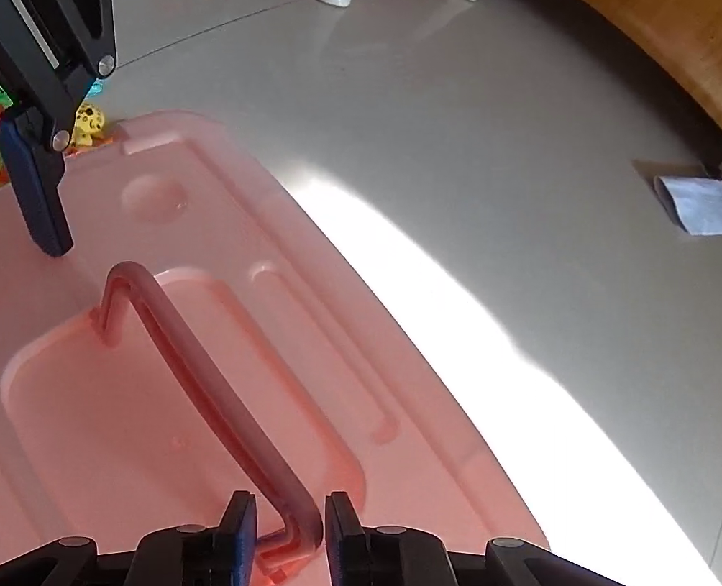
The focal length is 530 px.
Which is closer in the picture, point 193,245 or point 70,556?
point 70,556

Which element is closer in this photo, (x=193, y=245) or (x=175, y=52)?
(x=193, y=245)

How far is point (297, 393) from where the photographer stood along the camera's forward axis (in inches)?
6.79

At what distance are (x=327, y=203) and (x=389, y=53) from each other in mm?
288

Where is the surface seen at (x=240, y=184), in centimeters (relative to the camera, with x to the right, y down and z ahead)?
(-4.5, -4.2, 20.0)

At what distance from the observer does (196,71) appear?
19.58 inches

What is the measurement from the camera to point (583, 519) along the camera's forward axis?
39.7 centimetres

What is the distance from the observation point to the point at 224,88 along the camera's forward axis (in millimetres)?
495

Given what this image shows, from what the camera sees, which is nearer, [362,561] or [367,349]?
[362,561]

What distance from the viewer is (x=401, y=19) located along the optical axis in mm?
693

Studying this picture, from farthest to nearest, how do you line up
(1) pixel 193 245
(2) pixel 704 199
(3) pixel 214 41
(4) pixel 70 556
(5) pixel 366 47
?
(2) pixel 704 199
(5) pixel 366 47
(3) pixel 214 41
(1) pixel 193 245
(4) pixel 70 556

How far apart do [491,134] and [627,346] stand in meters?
0.284

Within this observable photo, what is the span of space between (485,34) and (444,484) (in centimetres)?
78.0

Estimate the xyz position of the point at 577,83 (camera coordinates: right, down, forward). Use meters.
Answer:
(0.367, -0.358, 0.801)

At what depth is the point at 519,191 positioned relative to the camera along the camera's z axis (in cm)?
57.1

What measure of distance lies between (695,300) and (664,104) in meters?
0.561

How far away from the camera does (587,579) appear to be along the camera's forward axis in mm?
69

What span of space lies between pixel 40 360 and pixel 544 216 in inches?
20.93

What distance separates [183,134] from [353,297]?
3.71 inches

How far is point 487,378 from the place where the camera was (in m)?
0.429

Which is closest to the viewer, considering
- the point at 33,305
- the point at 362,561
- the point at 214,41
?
the point at 362,561

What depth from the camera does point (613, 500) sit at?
41.8cm

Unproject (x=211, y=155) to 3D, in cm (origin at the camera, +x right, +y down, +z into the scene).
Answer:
(-5.7, -5.5, 20.1)
